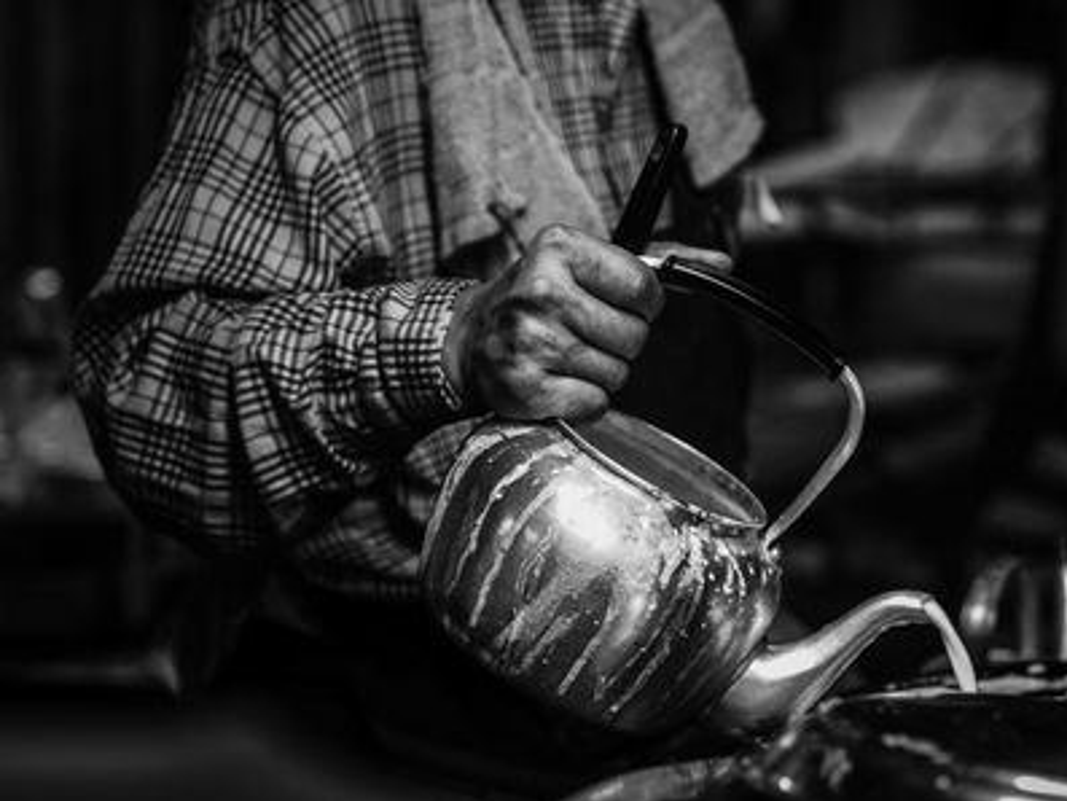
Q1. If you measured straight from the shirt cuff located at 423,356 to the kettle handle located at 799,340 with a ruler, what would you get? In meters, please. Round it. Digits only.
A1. 0.2

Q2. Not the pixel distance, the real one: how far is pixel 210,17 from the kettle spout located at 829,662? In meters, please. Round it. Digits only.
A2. 0.6

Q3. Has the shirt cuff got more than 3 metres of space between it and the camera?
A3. no

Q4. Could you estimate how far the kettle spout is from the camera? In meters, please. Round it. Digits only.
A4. 1.4

